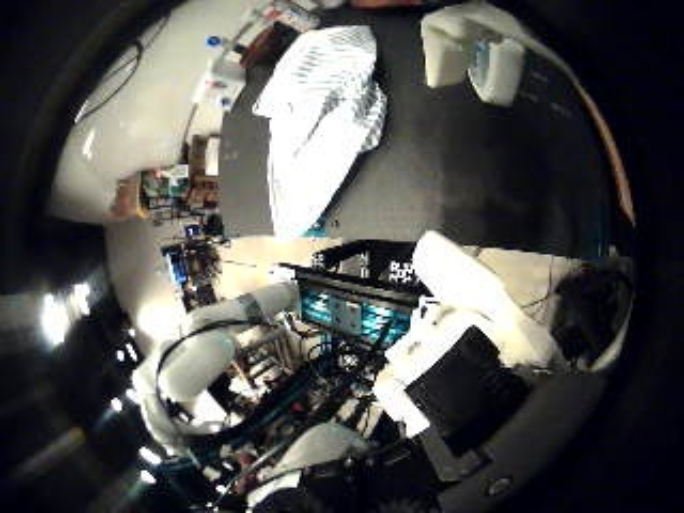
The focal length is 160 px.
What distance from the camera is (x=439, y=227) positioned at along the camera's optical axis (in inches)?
7.11

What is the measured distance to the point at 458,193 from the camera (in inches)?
6.25

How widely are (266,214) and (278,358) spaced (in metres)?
2.947

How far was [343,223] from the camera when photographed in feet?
0.858

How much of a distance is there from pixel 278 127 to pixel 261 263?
2.001 meters

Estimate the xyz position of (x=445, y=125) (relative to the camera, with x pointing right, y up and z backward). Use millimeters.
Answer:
(131, 160, -144)

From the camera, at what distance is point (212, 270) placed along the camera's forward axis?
3.642 meters

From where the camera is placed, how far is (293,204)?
0.972ft

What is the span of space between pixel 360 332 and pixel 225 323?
30.9 centimetres

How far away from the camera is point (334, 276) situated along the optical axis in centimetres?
40.8

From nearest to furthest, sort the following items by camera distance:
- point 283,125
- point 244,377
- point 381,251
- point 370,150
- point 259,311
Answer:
point 370,150
point 283,125
point 259,311
point 381,251
point 244,377

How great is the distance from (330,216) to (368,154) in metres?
0.118

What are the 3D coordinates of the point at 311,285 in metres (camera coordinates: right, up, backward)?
(-0.083, -0.091, -0.444)

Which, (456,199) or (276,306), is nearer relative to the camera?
(456,199)

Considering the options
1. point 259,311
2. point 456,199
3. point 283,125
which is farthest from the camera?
point 259,311

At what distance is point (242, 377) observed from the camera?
1.168 m

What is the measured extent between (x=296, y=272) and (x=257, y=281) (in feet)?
6.753

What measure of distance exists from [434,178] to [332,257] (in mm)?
365

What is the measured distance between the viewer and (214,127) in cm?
88.4

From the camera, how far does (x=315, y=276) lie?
0.429 meters

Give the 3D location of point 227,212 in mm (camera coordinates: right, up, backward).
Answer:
(-452, 161, -555)

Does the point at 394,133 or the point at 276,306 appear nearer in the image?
the point at 394,133

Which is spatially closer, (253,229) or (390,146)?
(390,146)
